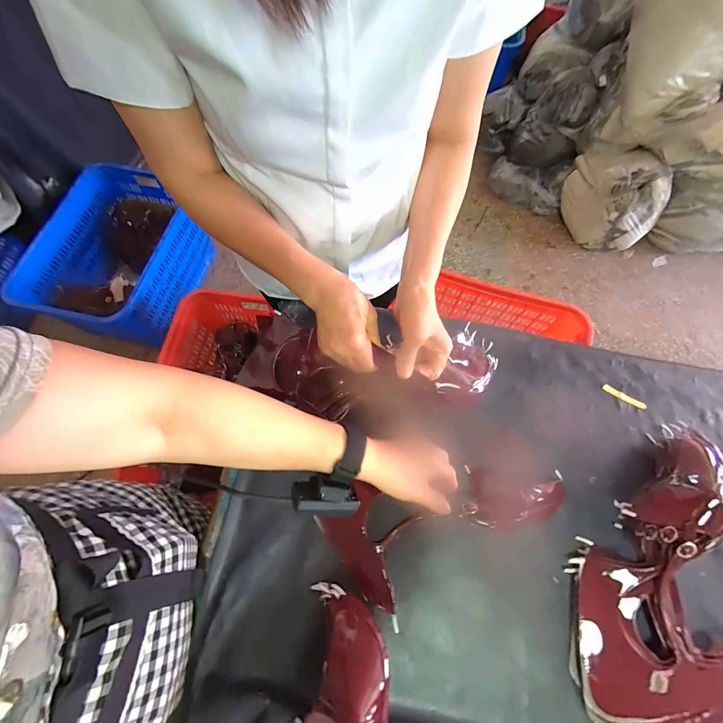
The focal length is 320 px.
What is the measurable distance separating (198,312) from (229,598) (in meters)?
1.006

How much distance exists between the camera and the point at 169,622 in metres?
0.352

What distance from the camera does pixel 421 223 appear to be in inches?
16.21

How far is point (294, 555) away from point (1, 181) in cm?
179.7

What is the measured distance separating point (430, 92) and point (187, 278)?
1.286 m

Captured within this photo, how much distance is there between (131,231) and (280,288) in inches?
49.15

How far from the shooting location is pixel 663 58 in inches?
42.15

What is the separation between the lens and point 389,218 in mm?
416

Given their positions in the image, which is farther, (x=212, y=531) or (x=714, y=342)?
(x=714, y=342)

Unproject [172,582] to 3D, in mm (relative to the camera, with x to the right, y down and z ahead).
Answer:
(-213, 249, 362)

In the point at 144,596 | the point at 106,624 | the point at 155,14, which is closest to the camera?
the point at 155,14

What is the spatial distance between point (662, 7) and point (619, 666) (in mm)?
1762

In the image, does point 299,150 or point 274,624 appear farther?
point 274,624

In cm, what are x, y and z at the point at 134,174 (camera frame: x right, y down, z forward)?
(-91.5, -75.2, 129.3)

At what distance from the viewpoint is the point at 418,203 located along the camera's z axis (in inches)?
16.56

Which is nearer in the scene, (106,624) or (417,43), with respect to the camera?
(417,43)

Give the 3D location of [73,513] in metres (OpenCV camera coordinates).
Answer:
(-0.302, 0.160, 0.337)

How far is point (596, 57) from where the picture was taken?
124.9 cm

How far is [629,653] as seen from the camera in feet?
1.301

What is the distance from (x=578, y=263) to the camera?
1417mm

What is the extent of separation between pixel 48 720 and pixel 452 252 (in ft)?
5.171

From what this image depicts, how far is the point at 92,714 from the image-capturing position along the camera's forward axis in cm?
27.3

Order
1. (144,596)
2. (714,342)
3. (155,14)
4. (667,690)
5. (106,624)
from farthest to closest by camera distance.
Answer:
1. (714,342)
2. (667,690)
3. (144,596)
4. (106,624)
5. (155,14)
